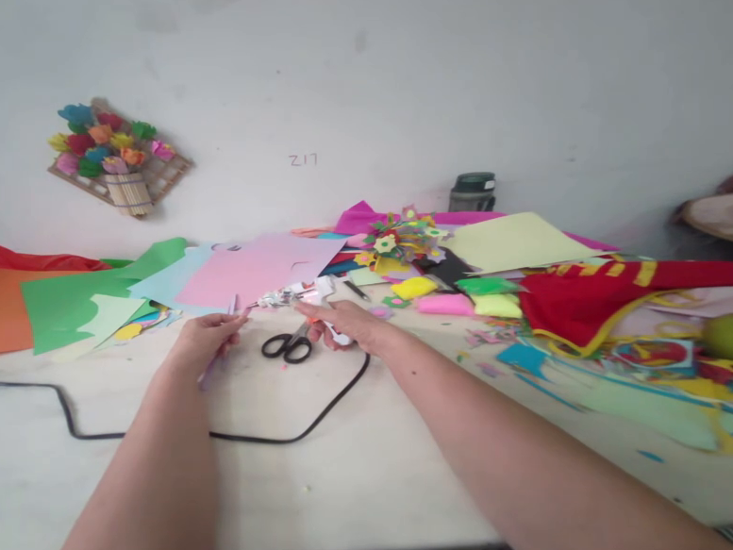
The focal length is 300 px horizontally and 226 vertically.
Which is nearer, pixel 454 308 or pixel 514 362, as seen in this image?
pixel 514 362

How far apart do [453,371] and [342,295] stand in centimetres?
26.0

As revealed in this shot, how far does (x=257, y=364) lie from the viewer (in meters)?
0.34

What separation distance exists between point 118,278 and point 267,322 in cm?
34.8

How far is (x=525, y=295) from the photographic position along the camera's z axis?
0.49 m

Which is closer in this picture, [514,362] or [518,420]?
[518,420]

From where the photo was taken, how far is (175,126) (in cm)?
53.5

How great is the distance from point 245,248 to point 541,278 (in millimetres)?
526

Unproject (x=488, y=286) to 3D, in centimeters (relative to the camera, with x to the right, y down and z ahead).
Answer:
(16.0, 2.3, 50.1)

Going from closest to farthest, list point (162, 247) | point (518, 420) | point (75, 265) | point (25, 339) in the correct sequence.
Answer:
point (518, 420) → point (25, 339) → point (75, 265) → point (162, 247)

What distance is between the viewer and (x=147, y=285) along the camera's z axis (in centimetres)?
46.5

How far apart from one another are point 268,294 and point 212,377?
151mm

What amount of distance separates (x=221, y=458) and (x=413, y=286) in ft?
1.31

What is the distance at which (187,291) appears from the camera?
475 mm

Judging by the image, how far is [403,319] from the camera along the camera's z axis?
462mm

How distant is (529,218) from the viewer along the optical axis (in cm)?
71.4

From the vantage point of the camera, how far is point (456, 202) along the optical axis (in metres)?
0.81

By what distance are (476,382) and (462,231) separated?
0.48 meters

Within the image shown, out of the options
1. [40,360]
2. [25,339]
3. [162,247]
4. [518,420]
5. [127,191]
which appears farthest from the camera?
[162,247]

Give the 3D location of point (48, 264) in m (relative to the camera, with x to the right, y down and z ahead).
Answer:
(-0.613, -0.030, 0.419)

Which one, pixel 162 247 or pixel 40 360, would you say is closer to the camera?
pixel 40 360

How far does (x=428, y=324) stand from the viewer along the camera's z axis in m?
0.45

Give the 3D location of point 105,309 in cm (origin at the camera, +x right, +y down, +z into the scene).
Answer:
(-44.3, 8.1, 40.1)
